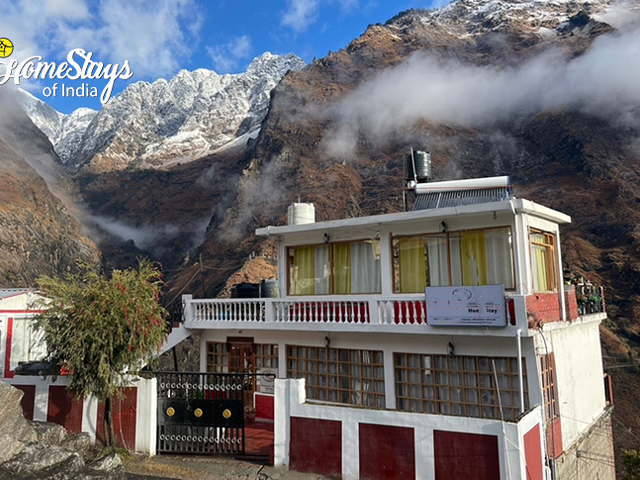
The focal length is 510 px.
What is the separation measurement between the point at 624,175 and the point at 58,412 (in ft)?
224

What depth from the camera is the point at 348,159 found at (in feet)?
256

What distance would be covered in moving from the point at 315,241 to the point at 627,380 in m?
36.1

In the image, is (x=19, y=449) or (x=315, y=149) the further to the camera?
(x=315, y=149)

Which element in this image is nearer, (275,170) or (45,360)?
(45,360)

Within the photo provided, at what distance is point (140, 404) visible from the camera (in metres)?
11.1

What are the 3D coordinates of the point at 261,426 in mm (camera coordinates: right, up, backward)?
(-1563, -4975, -13599)

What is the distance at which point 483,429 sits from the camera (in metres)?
8.47

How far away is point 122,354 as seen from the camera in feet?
35.5

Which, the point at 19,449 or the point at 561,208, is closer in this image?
the point at 19,449

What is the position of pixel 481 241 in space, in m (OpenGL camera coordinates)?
(3.81, -0.05, -12.10)

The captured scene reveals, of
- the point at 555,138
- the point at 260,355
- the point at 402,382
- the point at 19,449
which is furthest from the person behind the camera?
the point at 555,138

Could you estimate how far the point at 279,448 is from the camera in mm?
10034

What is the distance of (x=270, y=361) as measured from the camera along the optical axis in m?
15.1

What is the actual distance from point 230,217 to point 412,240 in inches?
2494

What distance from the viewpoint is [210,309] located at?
50.8 feet

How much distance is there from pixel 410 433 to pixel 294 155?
2792 inches

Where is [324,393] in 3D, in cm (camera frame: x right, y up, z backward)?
(13, -420, -1397)

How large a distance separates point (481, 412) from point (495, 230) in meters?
4.15

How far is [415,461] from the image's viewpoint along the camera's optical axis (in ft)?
29.2

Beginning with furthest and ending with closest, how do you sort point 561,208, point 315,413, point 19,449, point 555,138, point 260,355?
point 555,138
point 561,208
point 260,355
point 315,413
point 19,449

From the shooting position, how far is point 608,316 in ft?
156

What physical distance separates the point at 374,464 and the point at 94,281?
292 inches
